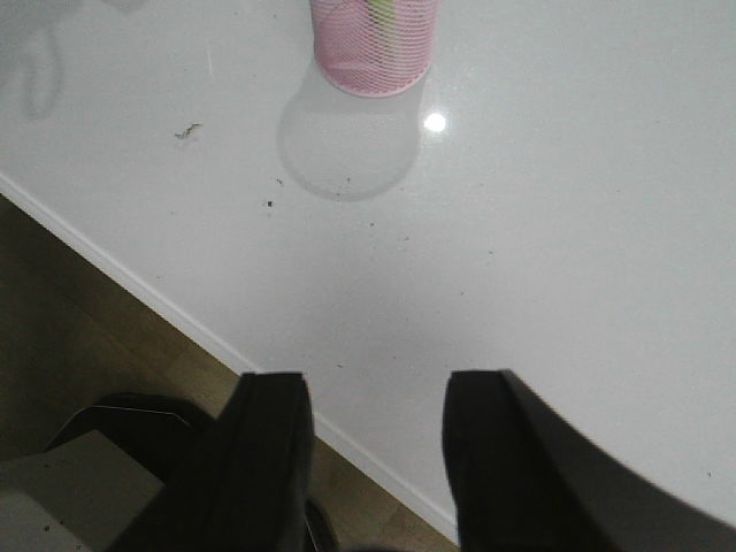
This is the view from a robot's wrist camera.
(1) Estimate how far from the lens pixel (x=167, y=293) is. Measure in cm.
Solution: 33.2 cm
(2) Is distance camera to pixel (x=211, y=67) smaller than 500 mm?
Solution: yep
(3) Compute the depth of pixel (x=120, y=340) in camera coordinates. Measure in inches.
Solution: 43.6 in
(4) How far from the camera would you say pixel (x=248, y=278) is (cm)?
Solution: 33.4 cm
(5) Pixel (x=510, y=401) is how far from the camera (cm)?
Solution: 10.0 cm
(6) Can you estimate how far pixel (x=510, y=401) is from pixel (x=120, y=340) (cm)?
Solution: 113.9 cm
